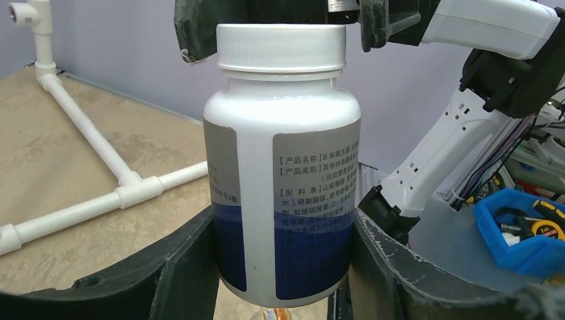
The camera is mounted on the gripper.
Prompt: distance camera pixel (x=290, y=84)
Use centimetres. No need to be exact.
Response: 9

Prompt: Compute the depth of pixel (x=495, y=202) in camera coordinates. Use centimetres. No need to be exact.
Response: 76

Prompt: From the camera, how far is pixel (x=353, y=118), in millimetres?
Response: 101

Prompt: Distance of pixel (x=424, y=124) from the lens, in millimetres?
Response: 776

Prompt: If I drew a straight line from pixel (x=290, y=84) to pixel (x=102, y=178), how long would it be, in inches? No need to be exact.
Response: 23

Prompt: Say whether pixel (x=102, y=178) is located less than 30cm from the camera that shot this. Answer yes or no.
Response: No

